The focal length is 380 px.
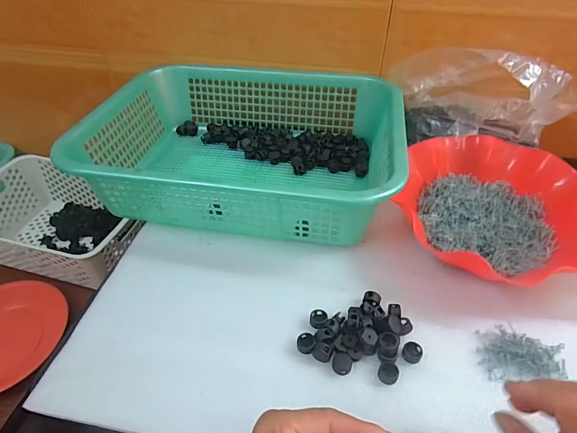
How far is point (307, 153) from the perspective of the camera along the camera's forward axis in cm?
55.5

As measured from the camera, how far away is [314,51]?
0.58m

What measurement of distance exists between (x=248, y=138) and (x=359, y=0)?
0.798 feet

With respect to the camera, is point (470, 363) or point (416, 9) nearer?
point (470, 363)

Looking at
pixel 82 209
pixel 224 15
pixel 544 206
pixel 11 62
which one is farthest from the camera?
pixel 11 62

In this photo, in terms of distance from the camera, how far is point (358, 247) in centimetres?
44.7

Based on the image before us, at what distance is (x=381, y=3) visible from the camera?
19.97 inches

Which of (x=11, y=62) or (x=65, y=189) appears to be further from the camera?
(x=11, y=62)

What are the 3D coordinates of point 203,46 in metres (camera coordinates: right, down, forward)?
(-0.135, -0.269, 0.607)

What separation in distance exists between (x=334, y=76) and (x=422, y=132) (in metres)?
0.16

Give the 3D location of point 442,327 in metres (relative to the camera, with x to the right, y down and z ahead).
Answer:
(0.148, 0.107, 0.368)

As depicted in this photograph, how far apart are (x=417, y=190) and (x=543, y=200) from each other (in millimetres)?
146

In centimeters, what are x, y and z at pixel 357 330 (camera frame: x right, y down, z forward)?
(6.3, 10.4, 35.1)

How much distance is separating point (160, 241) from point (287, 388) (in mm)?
218

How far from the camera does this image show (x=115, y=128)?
0.52m

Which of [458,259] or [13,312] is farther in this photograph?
[13,312]

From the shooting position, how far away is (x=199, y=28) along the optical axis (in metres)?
0.59

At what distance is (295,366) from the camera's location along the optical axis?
348 millimetres

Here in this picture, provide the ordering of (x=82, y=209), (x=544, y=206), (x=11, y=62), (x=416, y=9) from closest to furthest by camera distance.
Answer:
(x=544, y=206) → (x=416, y=9) → (x=82, y=209) → (x=11, y=62)

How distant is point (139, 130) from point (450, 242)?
17.80 inches

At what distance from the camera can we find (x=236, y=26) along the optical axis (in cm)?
57.2

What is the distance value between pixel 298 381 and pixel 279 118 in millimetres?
421

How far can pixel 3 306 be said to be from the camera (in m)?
0.61
